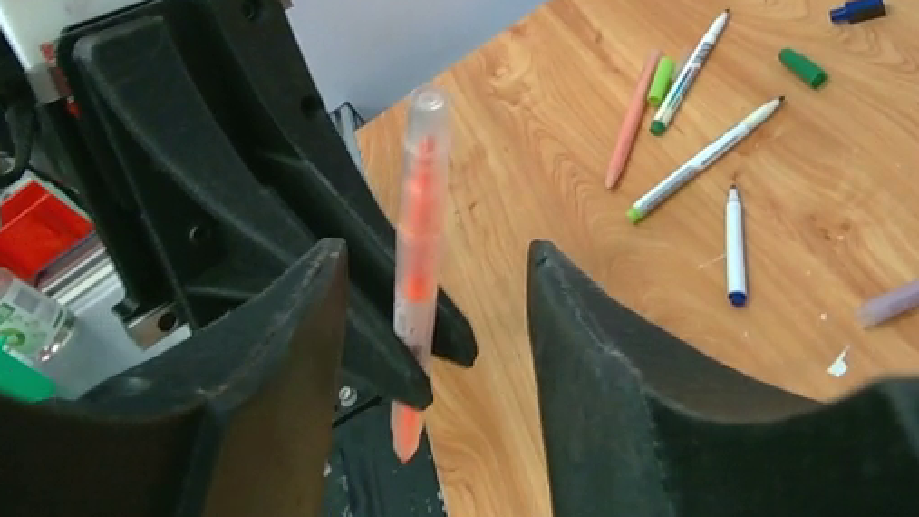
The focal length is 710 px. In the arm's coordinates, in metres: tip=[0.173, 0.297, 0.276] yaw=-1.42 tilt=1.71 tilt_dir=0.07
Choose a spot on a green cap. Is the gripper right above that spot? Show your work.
Green cap: pixel (803, 69)
Spot straight below the gripper: (412, 253)
Error right in the image ≈ 0.145 m
Error up in the image ≈ 0.303 m
Image right, in the arm's axes = (cos(yaw), sin(yaw)) = (cos(-1.42), sin(-1.42)) = (0.150, -0.989)
Image up, in the arm's axes = (-sin(yaw), cos(yaw)) = (0.989, 0.150)
Move = error right × image right + error up × image up = 0.145 × (0.150, -0.989) + 0.303 × (0.989, 0.150) = (0.321, -0.098) m
New position = tip + move = (0.173, 0.297) + (0.321, -0.098) = (0.494, 0.199) m
Distance to move = √(0.321² + (-0.098)²) = 0.336 m
Lined up (within 0.02 m)? 0.336 ≥ 0.02, so no
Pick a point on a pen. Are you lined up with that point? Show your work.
Pen: pixel (731, 138)
Spot straight below the gripper: (412, 253)
Error right in the image ≈ 0.084 m
Error up in the image ≈ 0.268 m
Image right, in the arm's axes = (cos(yaw), sin(yaw)) = (cos(-1.42), sin(-1.42)) = (0.150, -0.989)
Image up, in the arm's axes = (-sin(yaw), cos(yaw)) = (0.989, 0.150)
Move = error right × image right + error up × image up = 0.084 × (0.150, -0.989) + 0.268 × (0.989, 0.150) = (0.278, -0.043) m
New position = tip + move = (0.173, 0.297) + (0.278, -0.043) = (0.451, 0.254) m
Distance to move = √(0.278² + (-0.043)²) = 0.281 m
Lined up (within 0.02 m)? 0.281 ≥ 0.02, so no
